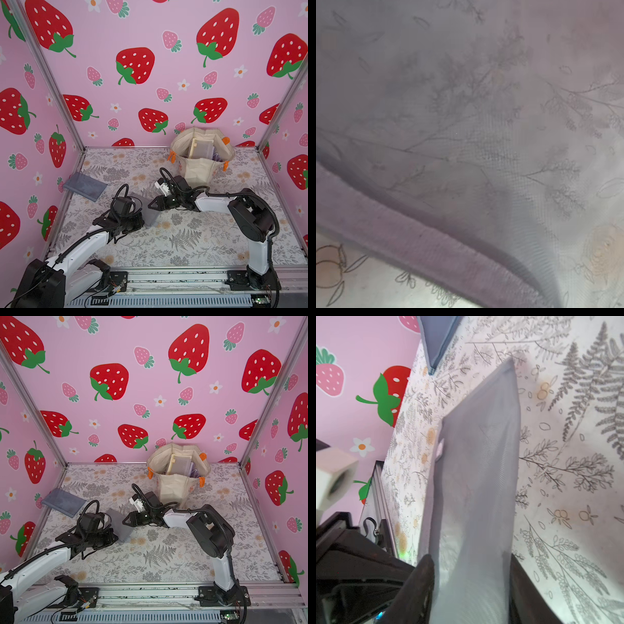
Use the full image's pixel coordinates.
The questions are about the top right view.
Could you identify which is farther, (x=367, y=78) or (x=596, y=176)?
(x=596, y=176)

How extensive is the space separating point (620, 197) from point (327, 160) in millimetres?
124

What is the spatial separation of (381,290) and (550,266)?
2.68 inches

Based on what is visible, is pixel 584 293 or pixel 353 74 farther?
pixel 584 293

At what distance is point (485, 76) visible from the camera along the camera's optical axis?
0.442ft

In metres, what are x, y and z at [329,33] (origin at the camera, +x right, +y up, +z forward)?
(-0.040, 0.034, 0.121)

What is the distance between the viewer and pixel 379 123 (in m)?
0.126

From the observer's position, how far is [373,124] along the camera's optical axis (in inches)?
4.95

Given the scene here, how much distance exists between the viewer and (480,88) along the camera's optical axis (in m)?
0.134

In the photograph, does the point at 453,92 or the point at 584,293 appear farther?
the point at 584,293

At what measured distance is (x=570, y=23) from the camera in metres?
0.143

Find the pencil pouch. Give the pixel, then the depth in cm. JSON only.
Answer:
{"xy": [460, 90], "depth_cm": 13.2}

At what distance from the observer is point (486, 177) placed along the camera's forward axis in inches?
5.40

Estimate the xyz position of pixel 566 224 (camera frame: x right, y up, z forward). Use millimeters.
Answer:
(44, -31, 149)

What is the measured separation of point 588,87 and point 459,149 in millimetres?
65

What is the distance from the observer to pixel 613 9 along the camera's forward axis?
0.488ft

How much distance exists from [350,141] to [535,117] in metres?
0.068

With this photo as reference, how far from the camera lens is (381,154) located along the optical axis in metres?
0.127
